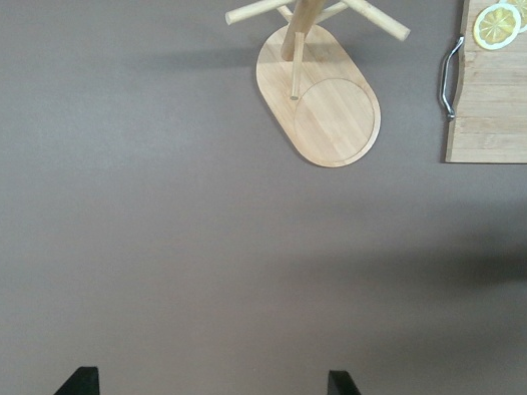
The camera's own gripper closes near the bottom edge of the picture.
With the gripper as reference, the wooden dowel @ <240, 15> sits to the right.
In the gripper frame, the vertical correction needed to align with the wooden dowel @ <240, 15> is 9.4 inches up.
